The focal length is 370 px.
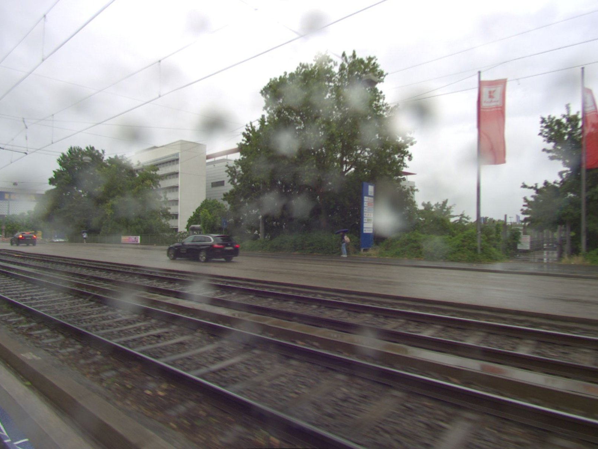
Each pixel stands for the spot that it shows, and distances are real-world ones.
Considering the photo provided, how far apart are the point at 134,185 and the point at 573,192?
178ft

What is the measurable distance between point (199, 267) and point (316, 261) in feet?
22.8

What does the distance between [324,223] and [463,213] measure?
16758mm

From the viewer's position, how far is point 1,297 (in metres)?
9.14

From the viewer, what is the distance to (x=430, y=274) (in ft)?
49.8

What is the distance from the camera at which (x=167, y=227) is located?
56.8m

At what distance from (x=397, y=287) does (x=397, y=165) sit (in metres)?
19.5

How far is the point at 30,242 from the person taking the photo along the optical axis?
141ft

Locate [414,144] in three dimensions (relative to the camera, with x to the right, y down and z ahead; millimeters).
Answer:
(8681, -5862, 28337)

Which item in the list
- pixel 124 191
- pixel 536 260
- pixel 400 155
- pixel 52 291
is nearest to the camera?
pixel 52 291

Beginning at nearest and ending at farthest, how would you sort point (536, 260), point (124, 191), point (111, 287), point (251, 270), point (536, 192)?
point (111, 287) < point (251, 270) < point (536, 260) < point (536, 192) < point (124, 191)

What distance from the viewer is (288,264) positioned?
20320mm

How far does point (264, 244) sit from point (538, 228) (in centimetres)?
1914

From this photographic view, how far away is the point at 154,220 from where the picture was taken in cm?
5710

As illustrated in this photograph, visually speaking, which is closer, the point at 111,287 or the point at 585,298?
the point at 585,298

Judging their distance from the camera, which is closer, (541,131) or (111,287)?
(111,287)

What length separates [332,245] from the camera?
25442mm

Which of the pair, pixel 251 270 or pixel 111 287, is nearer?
pixel 111 287

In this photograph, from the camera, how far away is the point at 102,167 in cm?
5693

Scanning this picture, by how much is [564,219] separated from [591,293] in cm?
1608

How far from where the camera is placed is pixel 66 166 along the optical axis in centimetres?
6141

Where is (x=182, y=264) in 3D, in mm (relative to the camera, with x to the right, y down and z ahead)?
(-6281, 2087, 19943)

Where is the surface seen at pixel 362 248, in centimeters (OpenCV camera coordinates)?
(424, 154, 2502)
